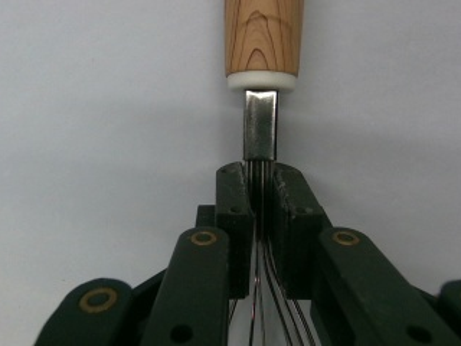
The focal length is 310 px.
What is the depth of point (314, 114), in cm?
10.4
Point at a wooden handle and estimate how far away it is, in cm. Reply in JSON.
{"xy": [265, 38], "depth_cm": 7.8}
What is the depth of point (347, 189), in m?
0.11
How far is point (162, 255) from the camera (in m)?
0.12
